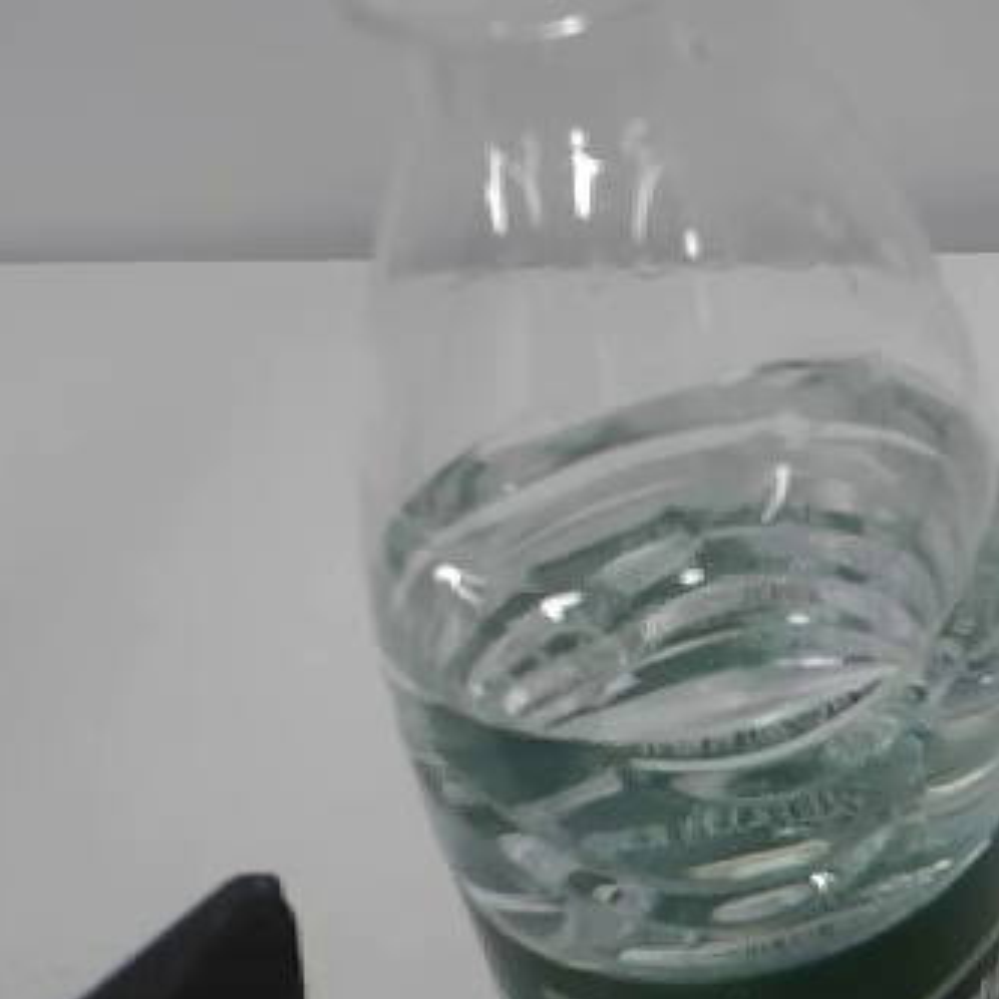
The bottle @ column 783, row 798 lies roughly 14 mm from the fingertips.
